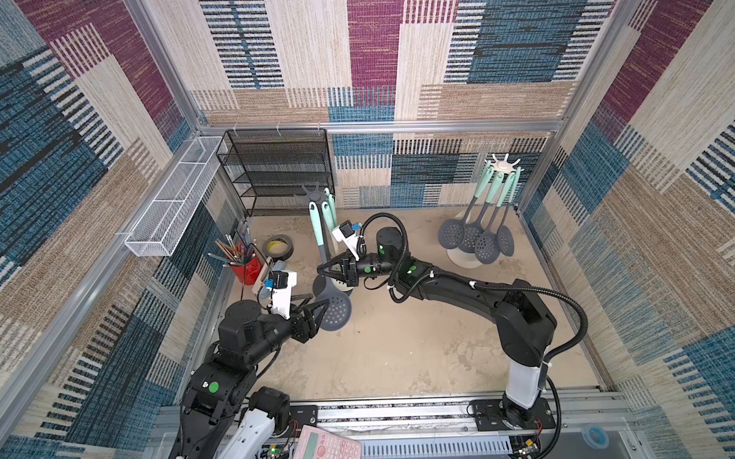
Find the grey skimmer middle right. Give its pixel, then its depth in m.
(472, 230), 0.957 m
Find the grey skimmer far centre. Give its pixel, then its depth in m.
(451, 232), 0.973 m
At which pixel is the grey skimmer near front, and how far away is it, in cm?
(505, 239), 95.5 cm
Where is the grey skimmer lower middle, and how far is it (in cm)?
(487, 246), 93.5 cm
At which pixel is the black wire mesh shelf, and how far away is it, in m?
(270, 169), 1.102 m
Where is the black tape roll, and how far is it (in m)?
(278, 246), 1.114 m
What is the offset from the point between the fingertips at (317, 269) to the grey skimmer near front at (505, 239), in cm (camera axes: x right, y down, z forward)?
57.3, -7.3, 23.3
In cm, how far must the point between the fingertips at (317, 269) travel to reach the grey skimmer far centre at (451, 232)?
48.4
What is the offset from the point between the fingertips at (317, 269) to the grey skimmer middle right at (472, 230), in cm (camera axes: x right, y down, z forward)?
46.5, -10.2, 23.6
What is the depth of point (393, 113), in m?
0.94
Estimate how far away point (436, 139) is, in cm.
102.1
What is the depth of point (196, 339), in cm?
93.9
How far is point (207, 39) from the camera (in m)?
0.76
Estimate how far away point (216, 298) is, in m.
1.04
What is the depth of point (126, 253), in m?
0.63
